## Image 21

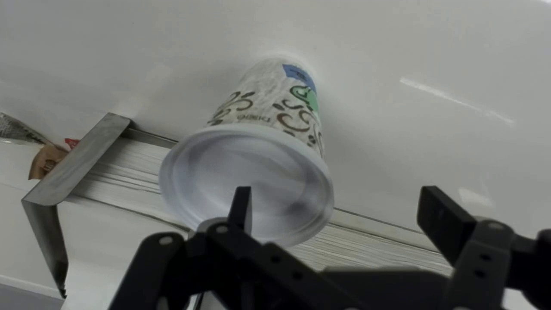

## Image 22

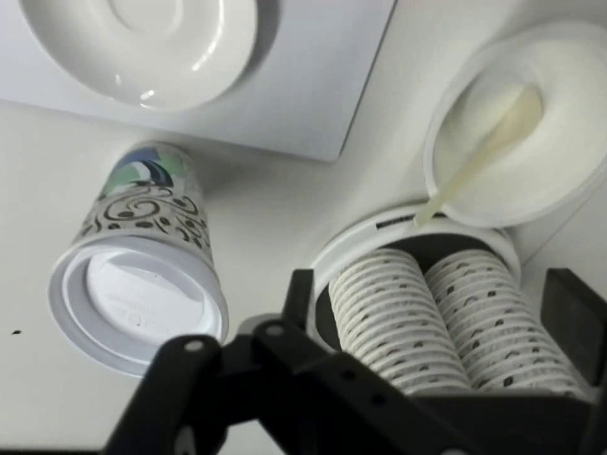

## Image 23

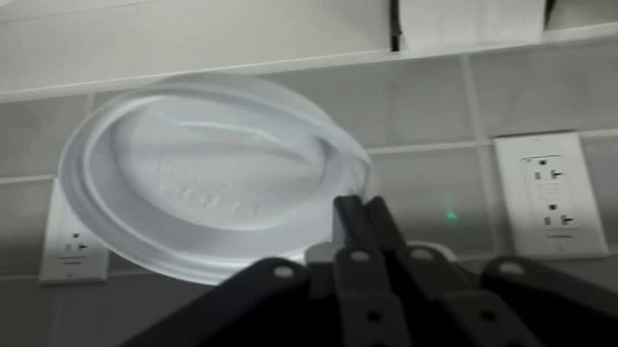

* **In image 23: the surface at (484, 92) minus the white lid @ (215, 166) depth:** 34.3 cm
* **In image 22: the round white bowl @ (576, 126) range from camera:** 33.8 cm
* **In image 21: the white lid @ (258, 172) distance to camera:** 17.7 cm
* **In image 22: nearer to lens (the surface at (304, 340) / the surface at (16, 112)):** the surface at (304, 340)
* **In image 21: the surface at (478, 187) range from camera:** 29.6 cm
